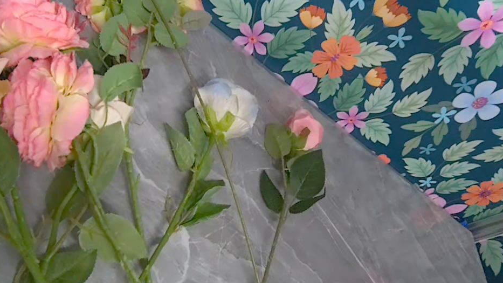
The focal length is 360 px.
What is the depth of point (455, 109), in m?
0.630
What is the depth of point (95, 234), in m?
0.275
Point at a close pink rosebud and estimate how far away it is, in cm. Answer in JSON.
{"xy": [303, 125], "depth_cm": 50.0}
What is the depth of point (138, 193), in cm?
33.9
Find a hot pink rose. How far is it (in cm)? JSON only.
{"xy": [30, 21], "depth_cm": 24.5}
